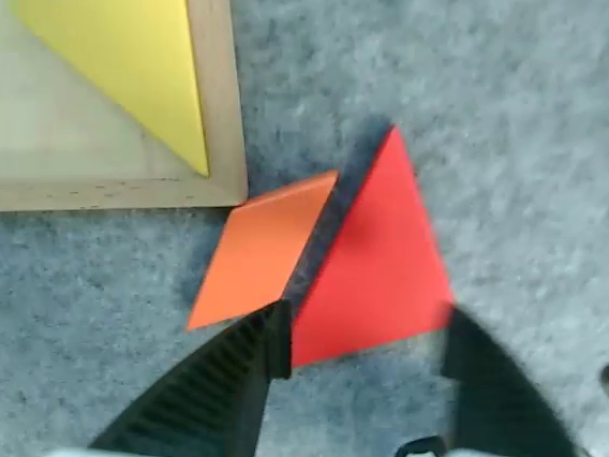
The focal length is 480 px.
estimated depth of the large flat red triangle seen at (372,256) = 15.3 cm
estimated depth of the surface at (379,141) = 14.6 cm
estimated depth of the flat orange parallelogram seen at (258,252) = 14.9 cm
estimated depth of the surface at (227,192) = 14.8 cm
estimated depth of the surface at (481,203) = 15.0 cm
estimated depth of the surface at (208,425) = 8.5 cm
